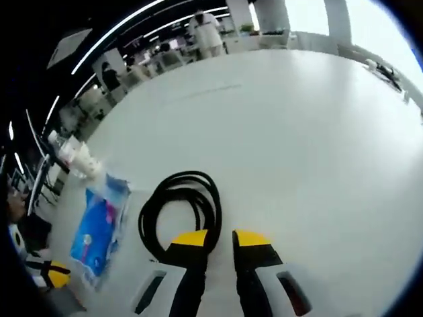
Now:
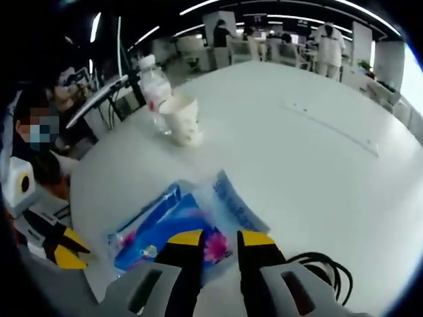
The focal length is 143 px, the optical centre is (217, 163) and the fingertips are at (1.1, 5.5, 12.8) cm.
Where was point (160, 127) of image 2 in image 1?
[80, 175]
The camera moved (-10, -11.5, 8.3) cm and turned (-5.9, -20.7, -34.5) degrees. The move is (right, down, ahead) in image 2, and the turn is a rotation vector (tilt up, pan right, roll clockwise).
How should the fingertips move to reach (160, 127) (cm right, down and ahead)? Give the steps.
Match in image 1: (80, 175)
Lens distortion: too large to triangulate
Depth ≈ 29.8 cm
Right of the camera ≈ -13.0 cm
Down from the camera ≈ -8.2 cm
From the fingertips = (right, down, depth) - fingertips = (-13.0, -8.2, 29.8) - (1.1, 5.5, 12.8) = (-14.1, -13.7, 17.0) cm
Between the fingers? no
